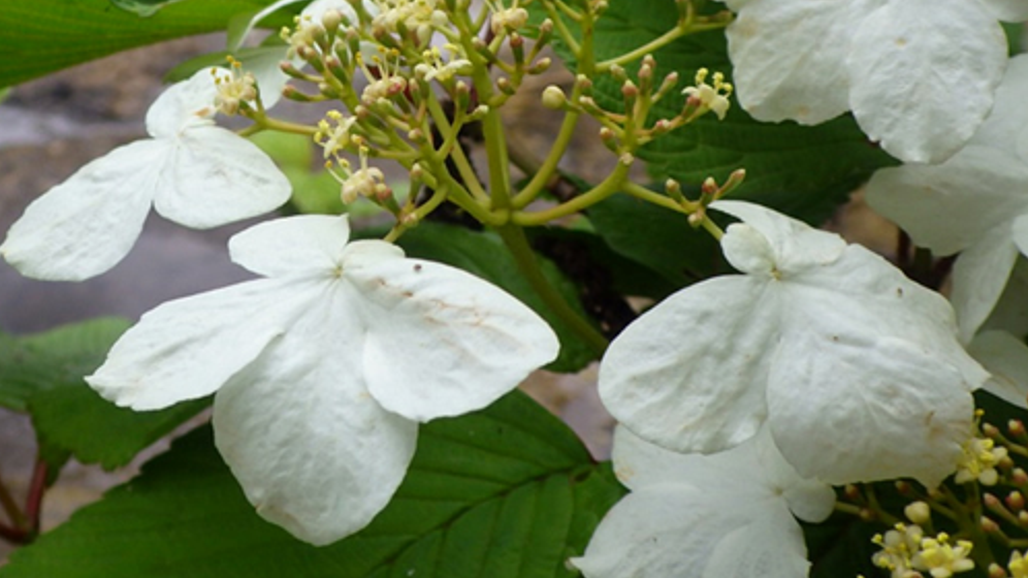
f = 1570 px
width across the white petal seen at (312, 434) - 16mm
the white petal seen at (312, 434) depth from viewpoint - 119mm
